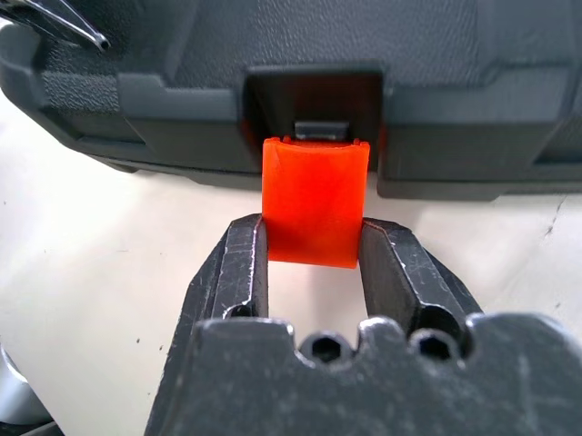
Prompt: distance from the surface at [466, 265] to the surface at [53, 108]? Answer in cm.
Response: 14.2 centimetres

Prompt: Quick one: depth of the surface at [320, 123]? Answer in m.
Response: 0.108 metres

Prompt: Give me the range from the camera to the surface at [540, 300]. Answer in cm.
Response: 10.6 centimetres

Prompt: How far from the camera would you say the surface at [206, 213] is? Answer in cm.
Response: 14.8 centimetres

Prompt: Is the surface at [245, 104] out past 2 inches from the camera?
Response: Yes

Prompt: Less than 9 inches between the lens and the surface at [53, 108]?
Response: Yes

